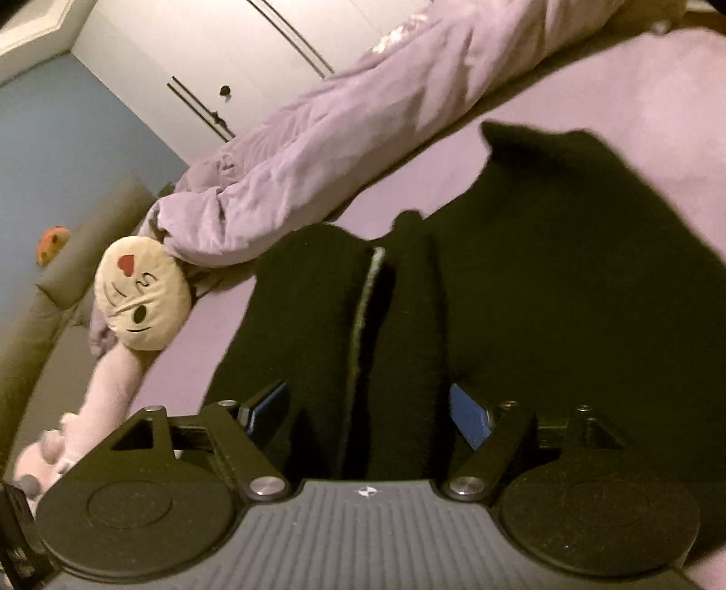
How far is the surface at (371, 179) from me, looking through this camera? Approx. 46.8 centimetres
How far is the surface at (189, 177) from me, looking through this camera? Approx. 113.1 centimetres
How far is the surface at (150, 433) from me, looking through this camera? Approx. 7.6 centimetres
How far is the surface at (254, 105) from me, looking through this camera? Approx. 182.6 centimetres
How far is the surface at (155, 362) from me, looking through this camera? Approx. 73.7 centimetres
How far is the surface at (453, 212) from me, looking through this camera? Approx. 22.4 centimetres
